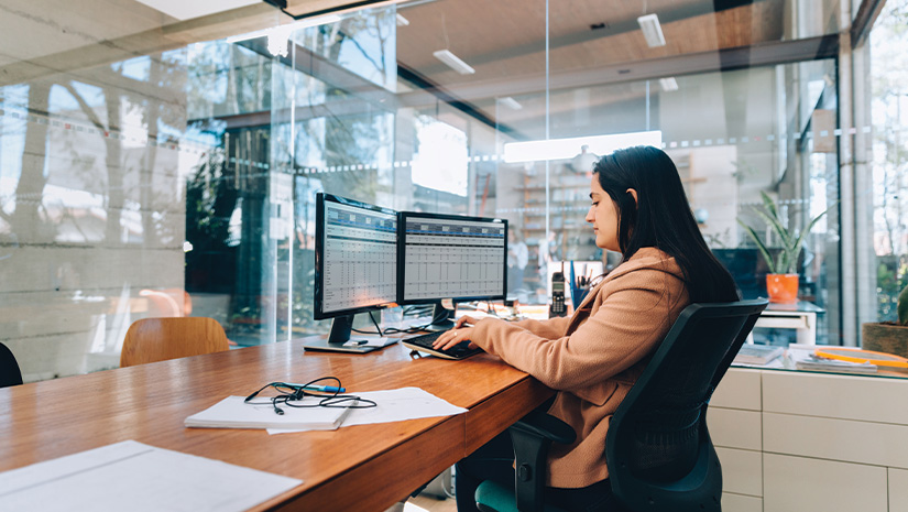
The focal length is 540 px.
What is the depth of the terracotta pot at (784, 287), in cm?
367.6
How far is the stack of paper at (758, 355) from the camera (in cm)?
196.2
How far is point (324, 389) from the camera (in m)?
1.025
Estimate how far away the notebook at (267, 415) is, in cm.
84.4
